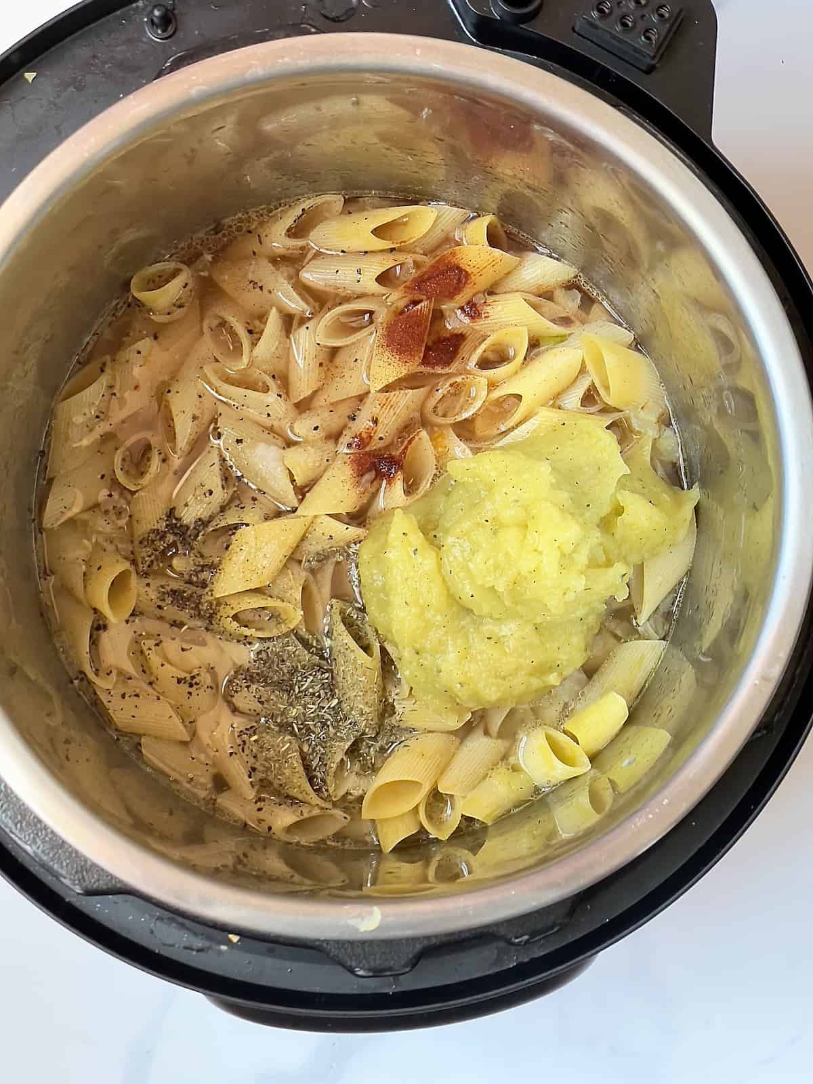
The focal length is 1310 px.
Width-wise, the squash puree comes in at 9.5cm.
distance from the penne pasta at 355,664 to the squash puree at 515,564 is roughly 6.3cm
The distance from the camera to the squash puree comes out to 37.4cm.
